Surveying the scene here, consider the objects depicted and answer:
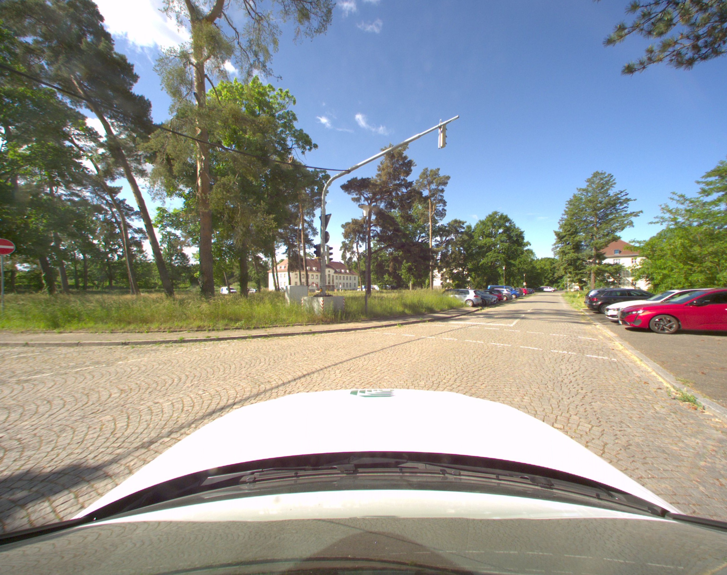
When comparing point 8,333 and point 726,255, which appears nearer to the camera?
point 8,333

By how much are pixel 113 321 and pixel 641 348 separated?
1631 centimetres

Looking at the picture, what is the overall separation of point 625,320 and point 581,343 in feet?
13.8

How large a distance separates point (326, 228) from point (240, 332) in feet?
19.9

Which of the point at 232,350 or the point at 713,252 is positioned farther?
the point at 713,252

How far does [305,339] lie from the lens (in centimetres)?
822

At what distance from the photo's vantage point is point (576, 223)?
70.0 metres

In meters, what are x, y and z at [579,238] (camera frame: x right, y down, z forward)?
(52.44, -11.65, 67.48)

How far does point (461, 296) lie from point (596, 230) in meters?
67.7

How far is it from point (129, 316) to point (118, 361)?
5.18 m

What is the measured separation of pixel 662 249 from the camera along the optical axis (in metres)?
18.7

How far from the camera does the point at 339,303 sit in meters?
12.5

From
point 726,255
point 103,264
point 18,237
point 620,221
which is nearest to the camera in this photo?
point 18,237

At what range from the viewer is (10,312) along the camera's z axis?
10259 mm

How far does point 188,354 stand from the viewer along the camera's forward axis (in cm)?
644

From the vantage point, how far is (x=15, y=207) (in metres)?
12.7

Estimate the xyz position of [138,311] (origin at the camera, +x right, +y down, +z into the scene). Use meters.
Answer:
(-8.57, 0.94, 10.15)

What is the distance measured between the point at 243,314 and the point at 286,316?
5.48 ft

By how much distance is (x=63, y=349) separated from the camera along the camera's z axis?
731cm

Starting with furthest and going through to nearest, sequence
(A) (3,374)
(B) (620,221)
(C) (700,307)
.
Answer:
(B) (620,221) → (C) (700,307) → (A) (3,374)

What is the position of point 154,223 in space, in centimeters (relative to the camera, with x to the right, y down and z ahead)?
(-1546, -445, 1966)

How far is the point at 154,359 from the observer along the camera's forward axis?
6.12 metres
